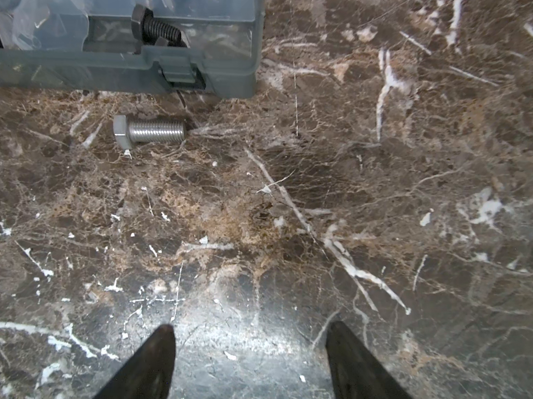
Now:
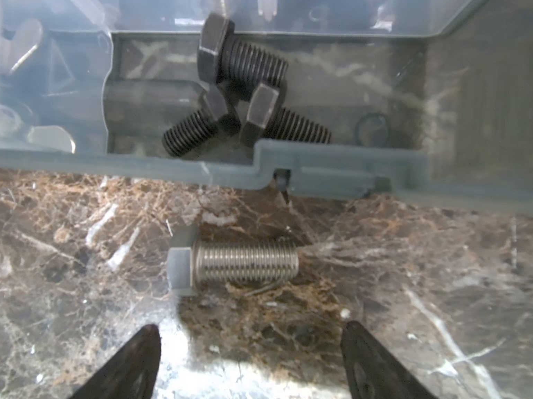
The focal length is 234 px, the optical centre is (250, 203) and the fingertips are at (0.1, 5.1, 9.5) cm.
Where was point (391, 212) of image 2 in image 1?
[237, 110]
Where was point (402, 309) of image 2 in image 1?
[244, 160]
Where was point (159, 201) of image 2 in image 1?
[114, 108]
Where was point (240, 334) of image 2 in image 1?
[158, 179]
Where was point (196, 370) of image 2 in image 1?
[133, 201]
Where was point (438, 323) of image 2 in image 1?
[261, 166]
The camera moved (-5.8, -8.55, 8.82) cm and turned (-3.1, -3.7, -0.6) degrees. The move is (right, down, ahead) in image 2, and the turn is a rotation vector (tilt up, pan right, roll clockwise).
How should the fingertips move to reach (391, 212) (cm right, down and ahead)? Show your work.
Same point in image 1: (237, 110)
Lens distortion: small
Corrected for the turn = (237, 110) rotated by (3.1, 3.7, 0.6) degrees = (253, 95)
Shift in x = 253 - 391 = -138 px
Pixels from centre = 253 - 250 = 3 px
Depth = (focal length * move right - pixels from centre * move ahead) / shift = (234 * (-5.8) - 3 * 8.82) / (-138) = (-1357.2 - 26.46) / (-138) = -1383.66 / (-138) = 10.0 cm
Right of the camera = (x - centre x) * depth / focal length = (391 - 250) * 10.0 / 234 = 6.0 cm
Down from the camera = (y - centre y) * depth / focal length = (212 - 203) * 10.0 / 234 = 0.4 cm
From the fingertips = (right, down, depth) - fingertips = (6.0, 0.4, 10.0) - (0.1, 5.1, 9.5) = (5.9, -4.7, 0.5) cm
Would the fingertips close on that exact spot? no
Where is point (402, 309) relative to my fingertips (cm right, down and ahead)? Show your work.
Same point in image 1: (244, 160)
Lens distortion: small
Corrected for the turn = (244, 160) rotated by (3.1, 3.7, 0.6) degrees = (260, 147)
Shift in y = 147 - 309 = -162 px
Pixels from centre = 147 - 203 = -56 px
Depth = (focal length * move down - pixels from centre * move ahead) / shift = (234 * (-8.55) - (-56) * 8.82) / (-162) = (-2000.7 - (-493.92)) / (-162) = -1506.78 / (-162) = 9.3 cm
Right of the camera ≈ 6.1 cm
Down from the camera ≈ 4.0 cm
From the fingertips = (right, down, depth) - fingertips = (6.1, 4.0, 9.3) - (0.1, 5.1, 9.5) = (6.0, -1.1, -0.2) cm
Would the fingertips close on that exact spot? no
